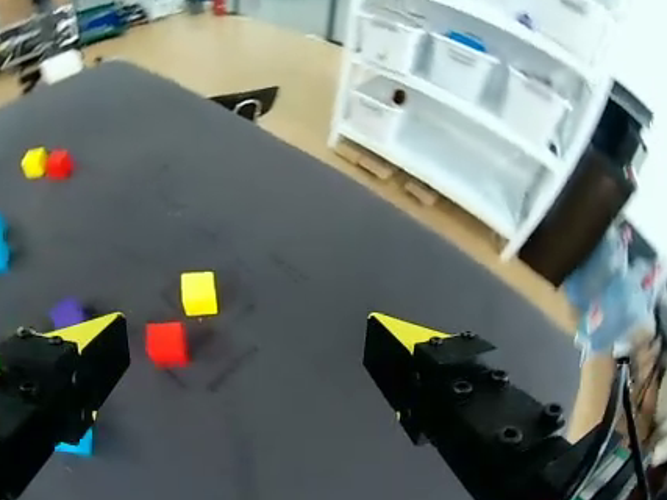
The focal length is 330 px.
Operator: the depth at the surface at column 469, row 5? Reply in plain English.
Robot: Approximately 97.1 cm.
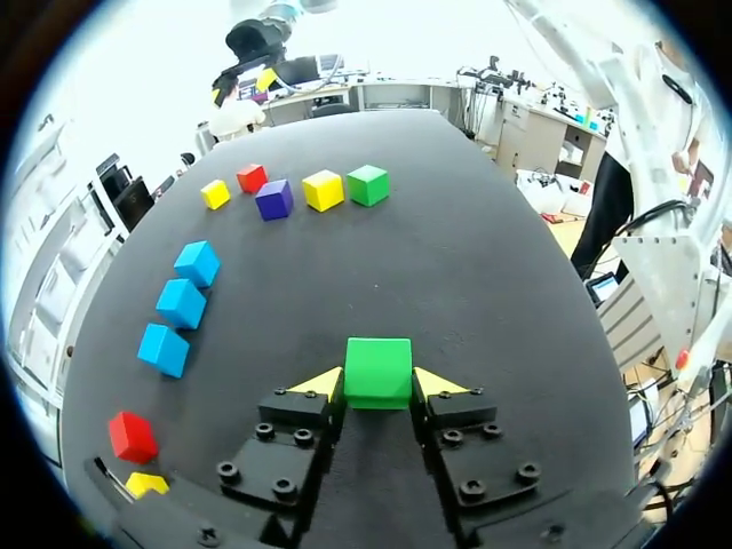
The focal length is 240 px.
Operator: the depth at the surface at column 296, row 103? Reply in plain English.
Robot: Approximately 201.4 cm.
